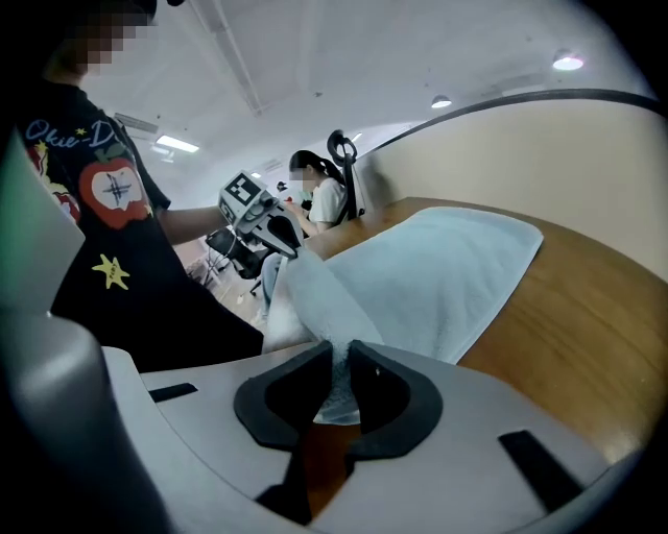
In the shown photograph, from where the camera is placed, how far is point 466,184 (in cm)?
36.3

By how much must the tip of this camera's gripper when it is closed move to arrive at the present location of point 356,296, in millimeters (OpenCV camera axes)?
(30, -6, 122)

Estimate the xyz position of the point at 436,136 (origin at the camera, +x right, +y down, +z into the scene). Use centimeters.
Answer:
(30.2, -40.8, 36.7)

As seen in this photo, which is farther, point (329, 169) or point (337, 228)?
point (329, 169)

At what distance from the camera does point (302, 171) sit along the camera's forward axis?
2.717 feet

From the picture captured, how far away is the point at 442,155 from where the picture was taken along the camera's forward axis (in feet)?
1.287

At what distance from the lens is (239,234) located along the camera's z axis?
28.9 centimetres

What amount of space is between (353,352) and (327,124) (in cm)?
502.8

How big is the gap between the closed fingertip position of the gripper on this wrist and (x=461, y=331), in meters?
0.127

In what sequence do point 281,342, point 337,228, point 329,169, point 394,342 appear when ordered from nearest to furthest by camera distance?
1. point 394,342
2. point 281,342
3. point 337,228
4. point 329,169

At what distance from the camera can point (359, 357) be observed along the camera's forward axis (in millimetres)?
88

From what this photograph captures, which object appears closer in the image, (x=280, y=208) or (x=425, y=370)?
(x=425, y=370)

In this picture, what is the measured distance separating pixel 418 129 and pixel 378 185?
0.446 m

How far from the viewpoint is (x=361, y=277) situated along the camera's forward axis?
262mm

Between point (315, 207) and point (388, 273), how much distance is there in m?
0.725

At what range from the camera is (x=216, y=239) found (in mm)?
1504

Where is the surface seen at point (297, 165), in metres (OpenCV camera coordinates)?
(-0.248, -0.578, 0.804)

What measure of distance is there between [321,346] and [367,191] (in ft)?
3.674

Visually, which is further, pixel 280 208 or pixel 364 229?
pixel 364 229

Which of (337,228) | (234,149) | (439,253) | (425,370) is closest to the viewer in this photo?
(425,370)

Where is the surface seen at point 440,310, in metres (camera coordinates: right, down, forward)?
(0.111, 0.050, 0.155)

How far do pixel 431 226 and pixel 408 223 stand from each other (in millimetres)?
68

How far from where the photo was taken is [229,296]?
7.481 ft

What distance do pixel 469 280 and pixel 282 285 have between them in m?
0.339

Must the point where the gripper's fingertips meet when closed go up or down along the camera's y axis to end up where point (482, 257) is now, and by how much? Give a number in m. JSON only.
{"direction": "up", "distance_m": 0.065}

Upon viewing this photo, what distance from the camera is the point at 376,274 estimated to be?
0.837ft

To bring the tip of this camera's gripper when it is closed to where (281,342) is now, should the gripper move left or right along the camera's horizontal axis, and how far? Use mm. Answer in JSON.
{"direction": "left", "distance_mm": 75}
